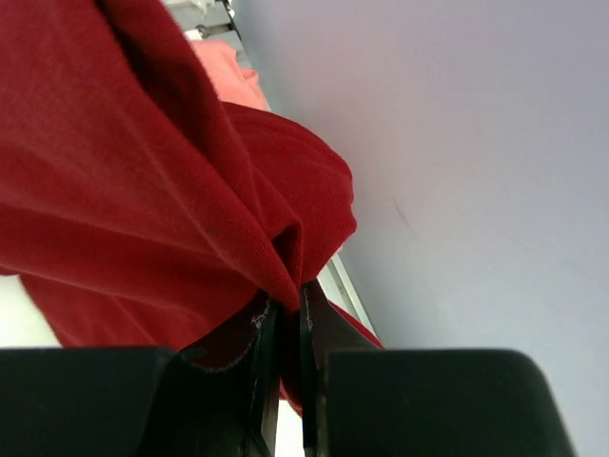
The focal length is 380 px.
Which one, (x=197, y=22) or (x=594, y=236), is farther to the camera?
(x=197, y=22)

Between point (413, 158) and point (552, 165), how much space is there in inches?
4.00

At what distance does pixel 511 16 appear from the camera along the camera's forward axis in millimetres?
213

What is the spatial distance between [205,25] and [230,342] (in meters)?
0.36

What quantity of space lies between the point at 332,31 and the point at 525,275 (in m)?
0.25

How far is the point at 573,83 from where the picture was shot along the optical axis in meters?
0.20

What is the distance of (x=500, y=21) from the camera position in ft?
0.71

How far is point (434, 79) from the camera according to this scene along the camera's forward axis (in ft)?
0.86

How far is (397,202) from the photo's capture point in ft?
1.11

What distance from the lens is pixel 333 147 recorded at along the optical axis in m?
0.37

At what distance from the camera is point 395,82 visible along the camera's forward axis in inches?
11.33

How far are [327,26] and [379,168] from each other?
0.13 meters

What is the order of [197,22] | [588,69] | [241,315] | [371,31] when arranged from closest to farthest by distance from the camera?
[241,315] < [588,69] < [371,31] < [197,22]

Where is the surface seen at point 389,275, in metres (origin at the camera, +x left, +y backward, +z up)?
(-0.086, -0.390, -0.046)

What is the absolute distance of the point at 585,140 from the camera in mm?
212

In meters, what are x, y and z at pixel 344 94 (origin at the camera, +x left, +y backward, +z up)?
(-0.034, -0.331, 0.120)

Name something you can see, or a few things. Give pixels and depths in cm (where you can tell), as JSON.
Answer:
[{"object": "red cloth", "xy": [143, 171]}, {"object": "salmon pink t-shirt", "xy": [231, 81], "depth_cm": 30.6}]
